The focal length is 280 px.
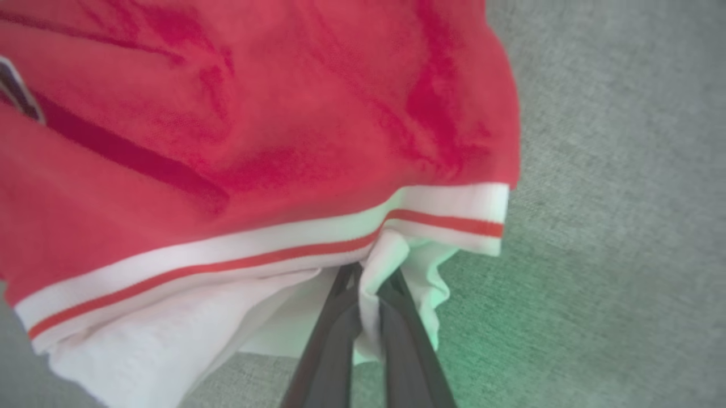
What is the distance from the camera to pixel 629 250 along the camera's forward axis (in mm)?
88

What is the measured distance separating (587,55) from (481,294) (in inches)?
3.26

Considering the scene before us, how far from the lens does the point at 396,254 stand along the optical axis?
0.260ft

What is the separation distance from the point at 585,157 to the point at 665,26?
0.053 meters

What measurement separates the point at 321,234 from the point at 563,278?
7.9 cm

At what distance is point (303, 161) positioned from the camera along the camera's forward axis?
0.083 metres

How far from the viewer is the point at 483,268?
9.0cm

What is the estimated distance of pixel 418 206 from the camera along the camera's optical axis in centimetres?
8.3

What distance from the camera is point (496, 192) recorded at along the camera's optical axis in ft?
0.250

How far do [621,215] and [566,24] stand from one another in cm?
6.3

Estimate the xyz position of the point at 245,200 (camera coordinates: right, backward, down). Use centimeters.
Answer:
(-3.6, -8.5, -0.1)

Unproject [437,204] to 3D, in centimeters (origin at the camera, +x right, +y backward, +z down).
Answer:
(2.2, -8.2, 0.0)

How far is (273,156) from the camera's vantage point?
0.084 meters

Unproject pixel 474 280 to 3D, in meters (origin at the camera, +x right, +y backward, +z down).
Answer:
(0.036, -0.091, 0.024)

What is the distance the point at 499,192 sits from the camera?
76 mm

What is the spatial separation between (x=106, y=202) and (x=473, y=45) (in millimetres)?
121

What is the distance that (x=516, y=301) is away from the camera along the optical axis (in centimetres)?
9.1

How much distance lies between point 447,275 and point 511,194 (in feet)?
0.106
